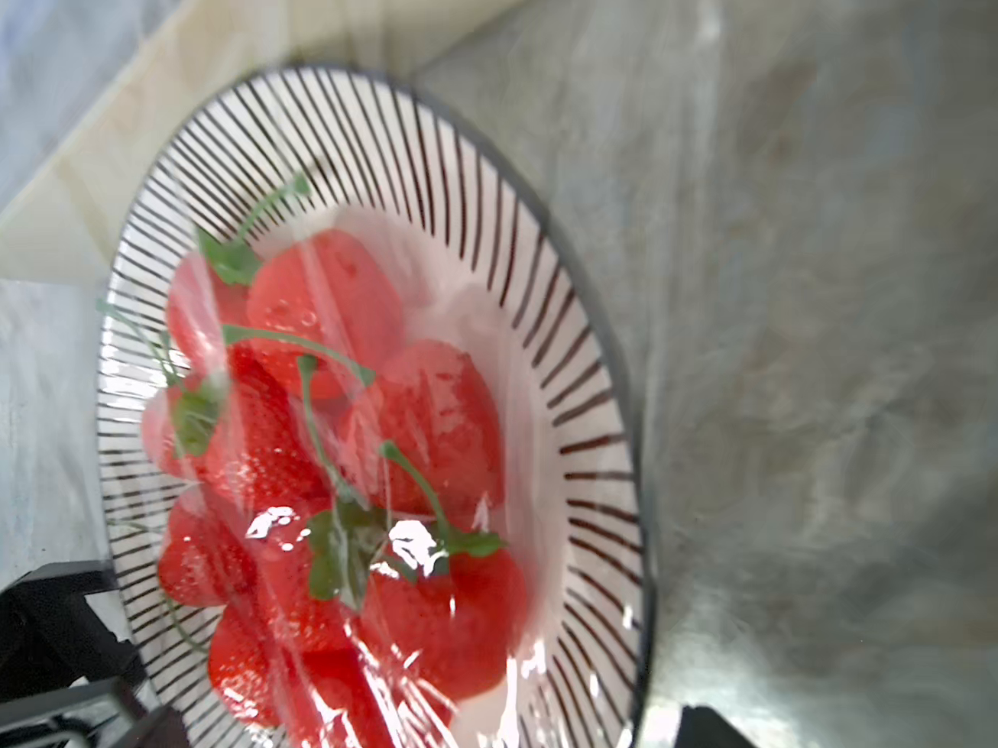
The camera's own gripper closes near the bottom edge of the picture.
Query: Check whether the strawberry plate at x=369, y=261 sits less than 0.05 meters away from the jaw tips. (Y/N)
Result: N
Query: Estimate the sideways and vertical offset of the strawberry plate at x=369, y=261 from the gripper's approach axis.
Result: left: 0.021 meters / up: 0.067 meters
